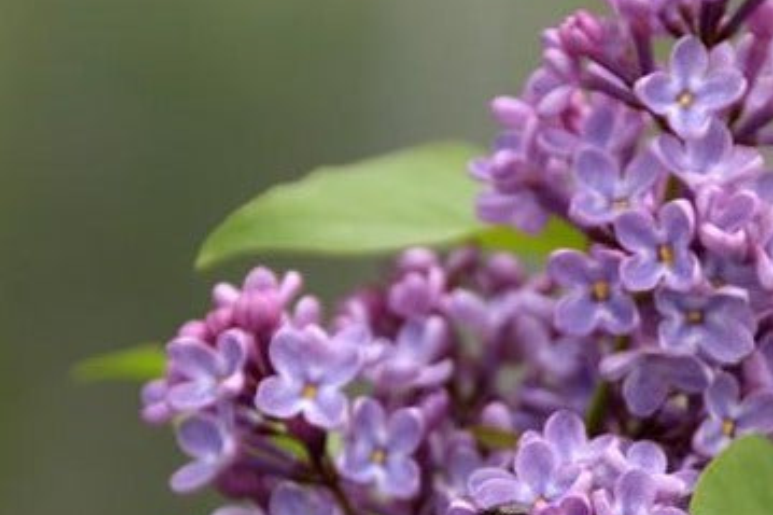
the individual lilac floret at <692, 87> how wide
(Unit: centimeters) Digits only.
1.4

